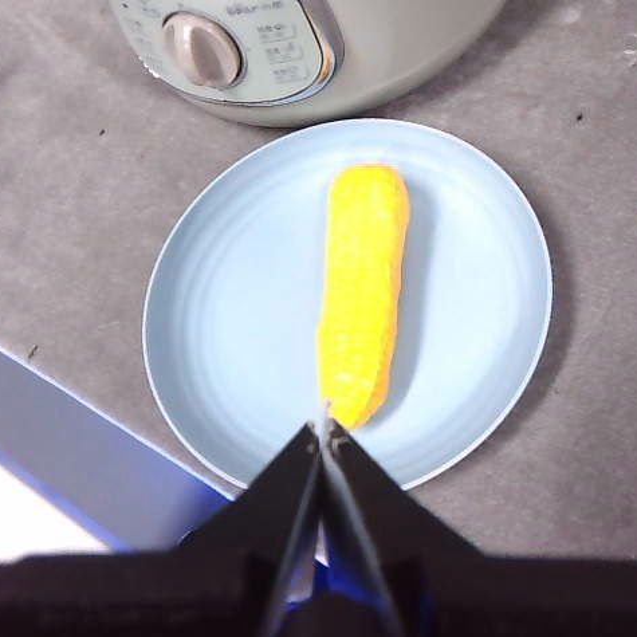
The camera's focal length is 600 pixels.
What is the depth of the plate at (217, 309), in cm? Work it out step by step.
Actual size: about 20.0 cm
Edges: (145, 302), (551, 305)
Size in pixels = sqrt((551 - 145)^2 + (305 - 302)^2) = 406 px
Distance from the camera = focal length * actual size / size in pixels = 600 * 20.0 / 406 = 29.6 cm
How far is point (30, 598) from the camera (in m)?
0.05
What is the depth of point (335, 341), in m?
0.27
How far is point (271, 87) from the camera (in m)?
0.30
